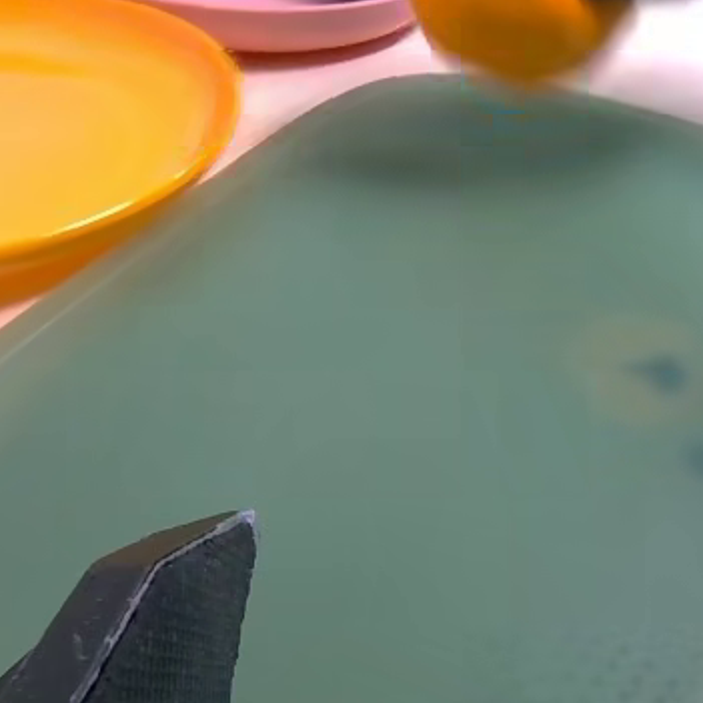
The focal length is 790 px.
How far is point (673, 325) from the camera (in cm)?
22.5
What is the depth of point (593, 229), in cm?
25.5
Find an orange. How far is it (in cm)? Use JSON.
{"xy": [521, 35], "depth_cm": 23.4}
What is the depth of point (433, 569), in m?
0.16
